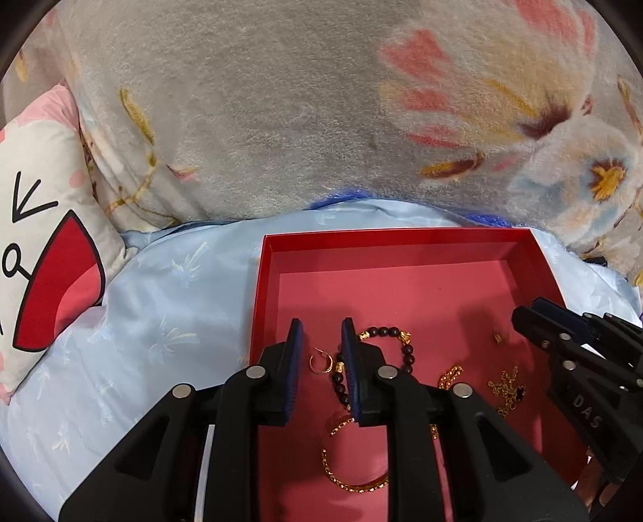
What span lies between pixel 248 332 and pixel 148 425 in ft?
0.48

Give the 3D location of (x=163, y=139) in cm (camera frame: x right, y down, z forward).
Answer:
(-15.2, -11.7, 18.0)

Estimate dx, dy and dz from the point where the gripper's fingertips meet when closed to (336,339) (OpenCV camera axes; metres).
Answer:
(0.012, 0.024, 0.047)

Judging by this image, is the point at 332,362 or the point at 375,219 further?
the point at 375,219

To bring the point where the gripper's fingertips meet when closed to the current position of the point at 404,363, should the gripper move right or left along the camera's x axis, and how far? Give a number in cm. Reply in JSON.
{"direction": "right", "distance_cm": 6.1}

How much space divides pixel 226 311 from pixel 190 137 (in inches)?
6.32

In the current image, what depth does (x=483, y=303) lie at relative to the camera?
0.607 feet

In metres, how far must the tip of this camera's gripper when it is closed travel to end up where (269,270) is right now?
0.07

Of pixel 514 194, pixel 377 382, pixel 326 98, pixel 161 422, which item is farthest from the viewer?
pixel 514 194

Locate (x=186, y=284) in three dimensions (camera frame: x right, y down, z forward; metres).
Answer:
(-0.129, 0.023, 0.209)

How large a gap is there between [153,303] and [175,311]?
0.03 m

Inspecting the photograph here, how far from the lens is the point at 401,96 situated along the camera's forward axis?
0.14 m

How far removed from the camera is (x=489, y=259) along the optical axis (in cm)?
20.7

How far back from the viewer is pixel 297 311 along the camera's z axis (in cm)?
19.3

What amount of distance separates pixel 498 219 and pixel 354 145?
0.18 meters

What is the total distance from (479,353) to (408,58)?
223 millimetres

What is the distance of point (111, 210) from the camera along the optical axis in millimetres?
269

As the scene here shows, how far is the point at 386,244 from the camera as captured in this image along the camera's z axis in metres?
0.19

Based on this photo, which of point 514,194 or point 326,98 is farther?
point 514,194

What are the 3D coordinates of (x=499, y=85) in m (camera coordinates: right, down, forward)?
(0.123, -0.121, 0.103)

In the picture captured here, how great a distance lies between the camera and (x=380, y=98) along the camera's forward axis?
0.14 m

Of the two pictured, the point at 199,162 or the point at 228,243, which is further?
the point at 228,243

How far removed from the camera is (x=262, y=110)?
0.532 ft

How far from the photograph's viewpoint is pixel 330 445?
0.432 feet

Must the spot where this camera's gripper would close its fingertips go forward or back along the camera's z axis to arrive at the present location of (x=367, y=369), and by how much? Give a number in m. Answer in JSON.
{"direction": "back", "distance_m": 0.054}

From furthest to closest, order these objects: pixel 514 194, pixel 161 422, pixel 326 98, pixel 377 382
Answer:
1. pixel 514 194
2. pixel 326 98
3. pixel 377 382
4. pixel 161 422
